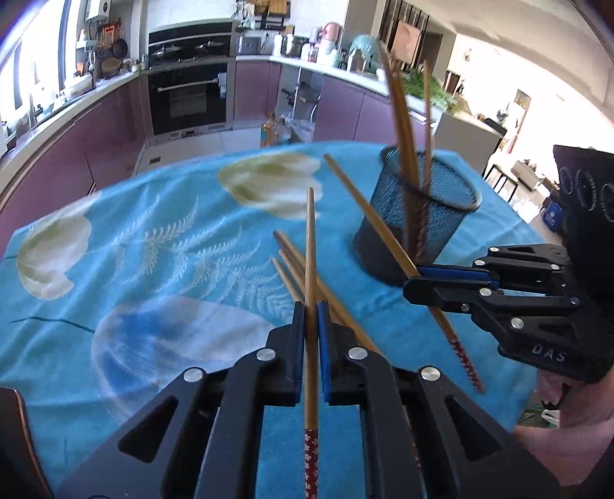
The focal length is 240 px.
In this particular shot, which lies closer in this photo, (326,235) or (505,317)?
(505,317)

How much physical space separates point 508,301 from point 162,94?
2.446 meters

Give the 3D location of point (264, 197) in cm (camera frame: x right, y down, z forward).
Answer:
(-4.9, -5.5, 25.1)

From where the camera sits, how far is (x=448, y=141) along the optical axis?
2.268ft

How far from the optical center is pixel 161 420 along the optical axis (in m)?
0.045

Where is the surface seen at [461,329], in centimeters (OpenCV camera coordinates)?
(14.0, 7.5, 17.7)

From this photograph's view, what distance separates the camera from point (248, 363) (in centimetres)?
7.3

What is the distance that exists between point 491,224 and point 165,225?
1.503ft

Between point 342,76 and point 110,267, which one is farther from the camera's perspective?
point 342,76

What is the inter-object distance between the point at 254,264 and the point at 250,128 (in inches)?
94.89

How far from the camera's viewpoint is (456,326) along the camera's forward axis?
0.586ft

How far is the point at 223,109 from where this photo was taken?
6.269ft

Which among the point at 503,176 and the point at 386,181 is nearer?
the point at 386,181

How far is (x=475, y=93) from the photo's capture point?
3201mm

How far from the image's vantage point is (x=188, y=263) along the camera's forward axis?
18.0cm

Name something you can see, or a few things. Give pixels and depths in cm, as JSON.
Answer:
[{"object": "tabletop", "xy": [153, 250], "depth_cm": 17.9}]

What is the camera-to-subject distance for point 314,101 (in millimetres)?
1448

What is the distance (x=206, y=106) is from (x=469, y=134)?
2152 millimetres
